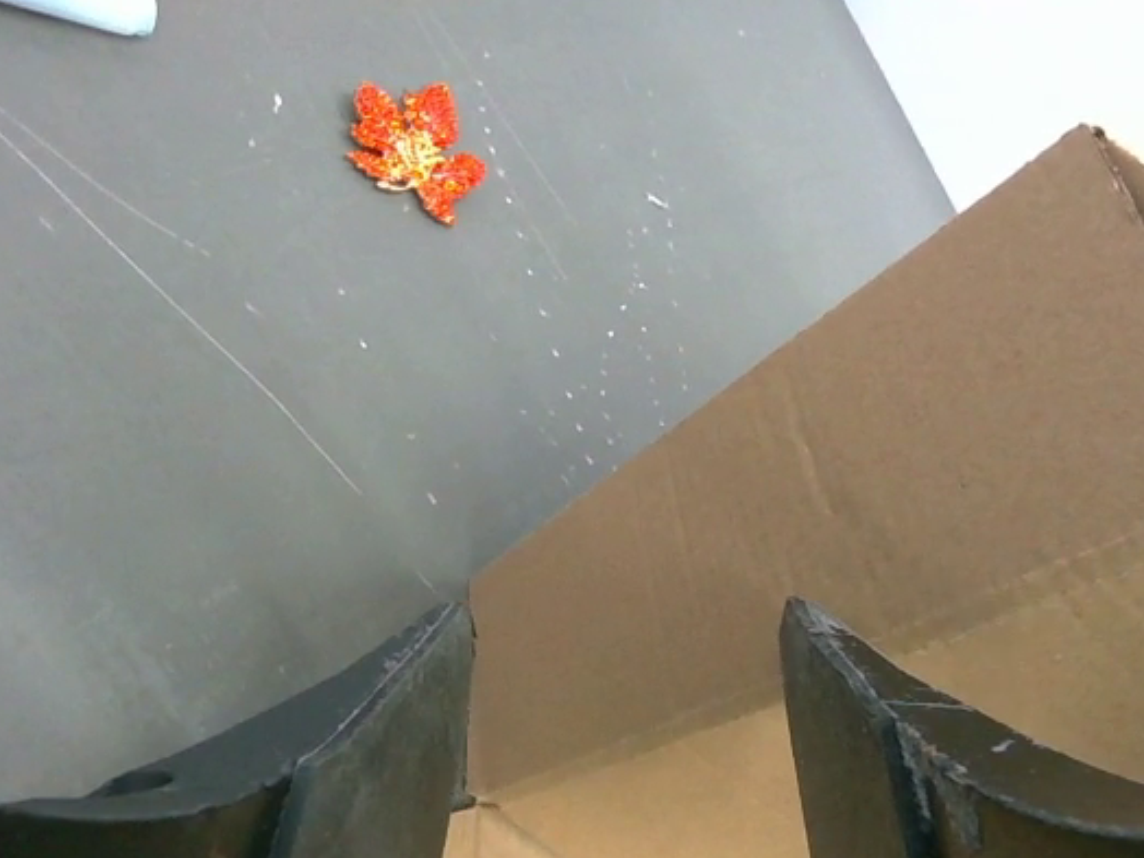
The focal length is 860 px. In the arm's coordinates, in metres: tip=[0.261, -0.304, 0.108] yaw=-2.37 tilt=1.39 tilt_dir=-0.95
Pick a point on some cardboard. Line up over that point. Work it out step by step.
Cardboard: at (1016, 459)
Where the gripper would land: (388, 717)
Gap right in the picture ≈ 0.022 m
Gap up in the picture ≈ 0.012 m
Picture right, in the arm's axes = (cos(yaw), sin(yaw)) = (cos(-2.37), sin(-2.37)) = (-0.717, -0.697)
Picture up, in the arm's axes = (-sin(yaw), cos(yaw)) = (0.697, -0.717)
Move = gap right × picture right + gap up × picture up = 0.022 × (-0.717, -0.697) + 0.012 × (0.697, -0.717) = (-0.007, -0.024) m
Goal = tip + move = (0.261, -0.304) + (-0.007, -0.024) = (0.254, -0.328) m
Length of the move = √((-0.007)² + (-0.024)²) = 0.025 m
Lined up before the move (within 0.02 m)? 0.025 ≥ 0.02, so no
